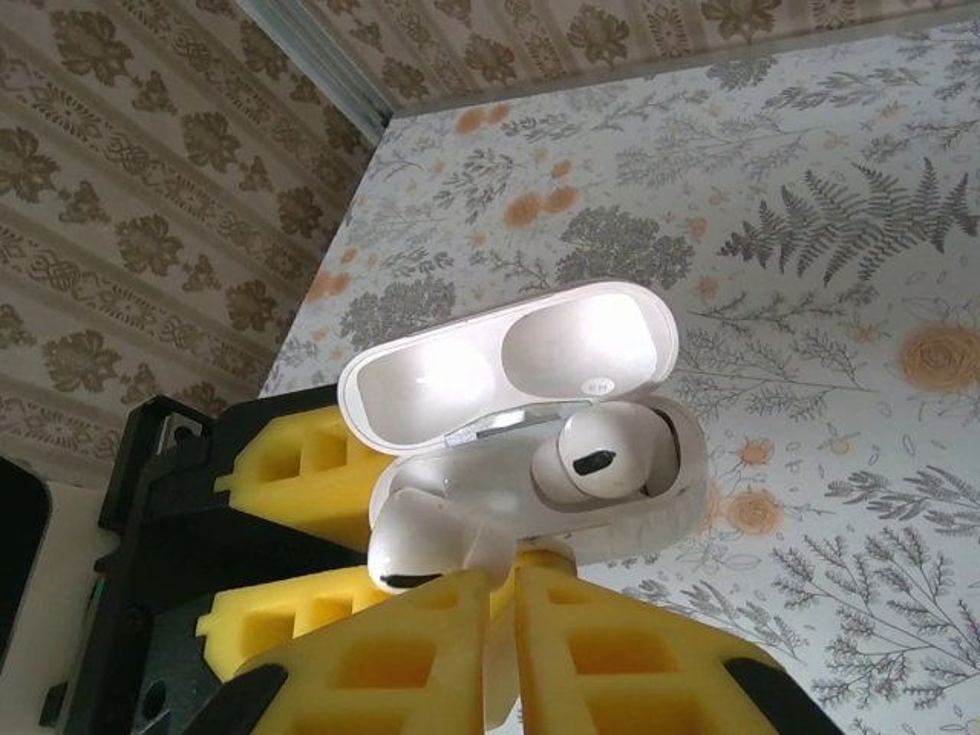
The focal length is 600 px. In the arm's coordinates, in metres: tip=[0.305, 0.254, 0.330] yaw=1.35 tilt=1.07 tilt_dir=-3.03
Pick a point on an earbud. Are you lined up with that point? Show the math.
Earbud: pixel (614, 450)
Spot straight below the gripper: (794, 681)
Error right in the picture ≈ 0.020 m (measured parallel to the ground, though from here the point appears left of the landing spot)
Error up in the picture ≈ 0.020 m
Picture right, in the arm's axes = (cos(yaw), sin(yaw)) = (cos(1.35), sin(1.35)) = (0.219, 0.976)
Picture up, in the arm's axes = (-sin(yaw), cos(yaw)) = (-0.976, 0.219)
Move = error right × picture right + error up × picture up = 0.020 × (0.219, 0.976) + 0.020 × (-0.976, 0.219) = (-0.015, 0.024) m
Target = tip + move = (0.305, 0.254) + (-0.015, 0.024) = (0.290, 0.278) m
Length of the move = √((-0.015)² + 0.024²) = 0.028 m
Lined up (within 0.02 m)? 0.028 ≥ 0.02, so no
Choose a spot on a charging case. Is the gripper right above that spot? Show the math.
Charging case: pixel (461, 398)
Spot straight below the gripper: (794, 681)
Error right in the picture ≈ -0.004 m
Error up in the picture ≈ 0.033 m
Picture right, in the arm's axes = (cos(yaw), sin(yaw)) = (cos(1.35), sin(1.35)) = (0.219, 0.976)
Picture up, in the arm's axes = (-sin(yaw), cos(yaw)) = (-0.976, 0.219)
Move = error right × picture right + error up × picture up = -0.004 × (0.219, 0.976) + 0.033 × (-0.976, 0.219) = (-0.033, 0.003) m
Target = tip + move = (0.305, 0.254) + (-0.033, 0.003) = (0.272, 0.257) m
Length of the move = √((-0.033)² + 0.003²) = 0.033 m
Lined up (within 0.02 m)? 0.033 ≥ 0.02, so no
